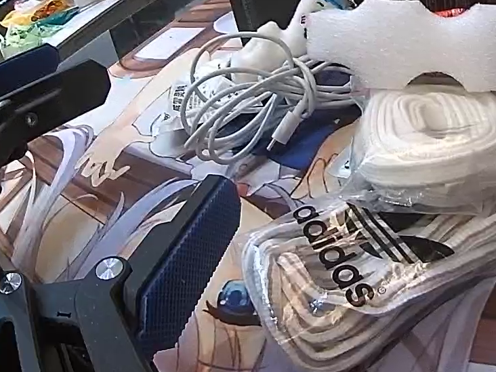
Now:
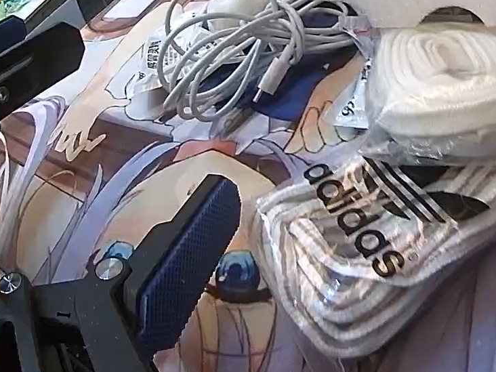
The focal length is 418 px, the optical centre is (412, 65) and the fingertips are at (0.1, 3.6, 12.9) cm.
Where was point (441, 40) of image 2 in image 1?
[424, 101]
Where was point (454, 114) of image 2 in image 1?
[424, 168]
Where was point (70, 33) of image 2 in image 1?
[98, 71]
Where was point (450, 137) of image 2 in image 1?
[420, 188]
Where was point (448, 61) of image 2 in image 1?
[428, 120]
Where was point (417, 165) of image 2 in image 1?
[392, 212]
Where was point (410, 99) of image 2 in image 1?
[387, 153]
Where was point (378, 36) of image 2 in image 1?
[368, 96]
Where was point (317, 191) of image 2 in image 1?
[304, 230]
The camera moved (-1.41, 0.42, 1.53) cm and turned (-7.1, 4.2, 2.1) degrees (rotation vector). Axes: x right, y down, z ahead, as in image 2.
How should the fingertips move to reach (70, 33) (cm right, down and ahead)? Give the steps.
Match in image 1: (98, 71)
Lens distortion: too large to triangulate
Estimated depth ≈ 11.7 cm
Right of the camera ≈ -12.8 cm
Down from the camera ≈ -1.2 cm
Offset = (right, down, depth) − fingertips = (-12.8, -1.2, 11.7) − (0.1, 3.6, 12.9) = (-12.9, -4.8, -1.2) cm
If I closed now, would that point be between the fingertips? no
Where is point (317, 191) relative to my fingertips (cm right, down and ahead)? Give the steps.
Match in image 1: (304, 230)
Lens distortion: too large to triangulate
Estimated depth ≈ 11.6 cm
Right of the camera ≈ -2.8 cm
Down from the camera ≈ 3.7 cm
Offset = (right, down, depth) − fingertips = (-2.8, 3.7, 11.6) − (0.1, 3.6, 12.9) = (-2.9, 0.1, -1.3) cm
If I closed now, would that point be between the fingertips? maybe
